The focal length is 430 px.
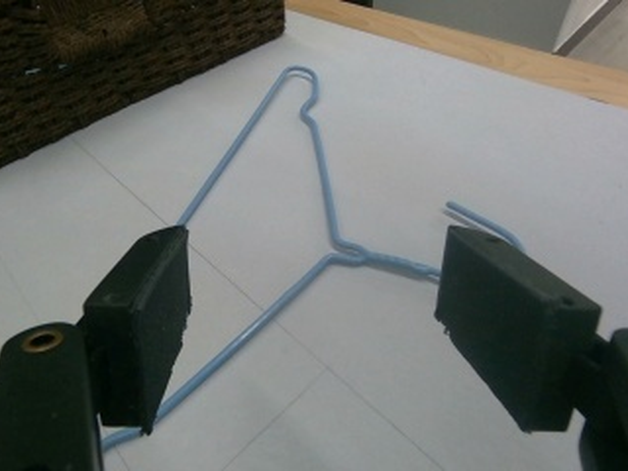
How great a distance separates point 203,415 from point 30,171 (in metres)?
0.248

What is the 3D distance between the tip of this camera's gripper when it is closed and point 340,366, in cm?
10.5

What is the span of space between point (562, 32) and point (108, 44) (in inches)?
65.49

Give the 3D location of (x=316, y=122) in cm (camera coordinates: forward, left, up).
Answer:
(33.8, -0.2, 8.9)

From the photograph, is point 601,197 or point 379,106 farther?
point 379,106

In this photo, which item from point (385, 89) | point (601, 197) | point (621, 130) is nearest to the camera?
point (601, 197)

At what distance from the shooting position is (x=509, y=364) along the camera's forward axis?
0.275 feet

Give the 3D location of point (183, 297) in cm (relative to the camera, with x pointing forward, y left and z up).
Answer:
(10.5, 3.3, -1.6)

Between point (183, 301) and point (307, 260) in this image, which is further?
point (307, 260)

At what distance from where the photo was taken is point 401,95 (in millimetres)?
358

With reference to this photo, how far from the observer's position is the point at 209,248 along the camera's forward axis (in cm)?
25.3

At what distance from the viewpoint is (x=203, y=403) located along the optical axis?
0.623 feet

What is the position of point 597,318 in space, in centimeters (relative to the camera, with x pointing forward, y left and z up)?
(7.4, -4.6, -1.4)

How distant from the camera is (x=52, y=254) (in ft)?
0.832

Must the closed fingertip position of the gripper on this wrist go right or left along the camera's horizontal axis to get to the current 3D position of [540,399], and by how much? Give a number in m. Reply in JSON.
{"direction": "right", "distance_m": 0.041}

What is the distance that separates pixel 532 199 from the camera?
27.1cm

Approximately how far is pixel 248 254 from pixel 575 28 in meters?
1.847

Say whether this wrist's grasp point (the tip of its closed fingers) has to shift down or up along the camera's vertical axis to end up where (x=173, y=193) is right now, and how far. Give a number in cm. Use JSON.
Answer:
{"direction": "up", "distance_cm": 3.6}

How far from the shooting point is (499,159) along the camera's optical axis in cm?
29.7

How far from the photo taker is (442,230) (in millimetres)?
256

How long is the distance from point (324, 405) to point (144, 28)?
1.070ft

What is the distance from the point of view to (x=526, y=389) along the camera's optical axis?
0.261ft

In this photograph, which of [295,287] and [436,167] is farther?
[436,167]

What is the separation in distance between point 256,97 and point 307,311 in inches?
8.77

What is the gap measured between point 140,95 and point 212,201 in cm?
16.3

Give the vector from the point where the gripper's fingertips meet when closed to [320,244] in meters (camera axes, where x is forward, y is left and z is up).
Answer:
(0.140, -0.005, 0.001)

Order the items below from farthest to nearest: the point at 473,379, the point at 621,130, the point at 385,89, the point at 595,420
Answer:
the point at 385,89
the point at 621,130
the point at 473,379
the point at 595,420
